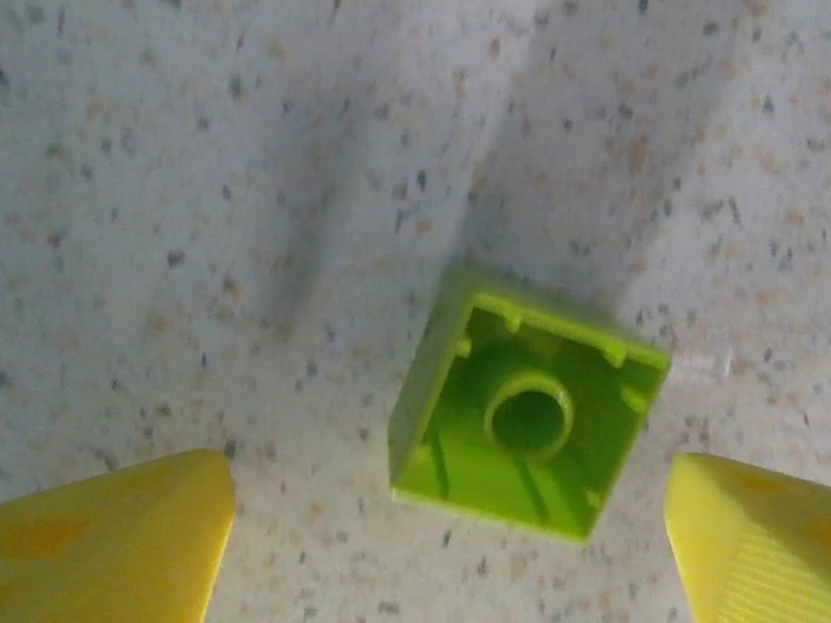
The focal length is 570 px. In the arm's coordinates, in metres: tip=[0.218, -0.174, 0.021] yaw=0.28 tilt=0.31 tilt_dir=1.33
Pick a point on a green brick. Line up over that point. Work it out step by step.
Green brick: pixel (520, 406)
Going straight down, the gripper lands at: (447, 481)
Gap right in the picture ≈ 0.011 m
Gap up in the picture ≈ 0.013 m
Picture right, in the arm's axes = (cos(yaw), sin(yaw)) = (cos(0.28), sin(0.28)) = (0.961, 0.276)
Picture up, in the arm's axes = (-sin(yaw), cos(yaw)) = (-0.276, 0.961)
Move = gap right × picture right + gap up × picture up = 0.011 × (0.961, 0.276) + 0.013 × (-0.276, 0.961) = (0.007, 0.016) m
Target = tip + move = (0.218, -0.174) + (0.007, 0.016) = (0.225, -0.158) m
Distance to move = √(0.007² + 0.016²) = 0.017 m
Lined up already (within 0.02 m)? 0.017 < 0.02, so yes
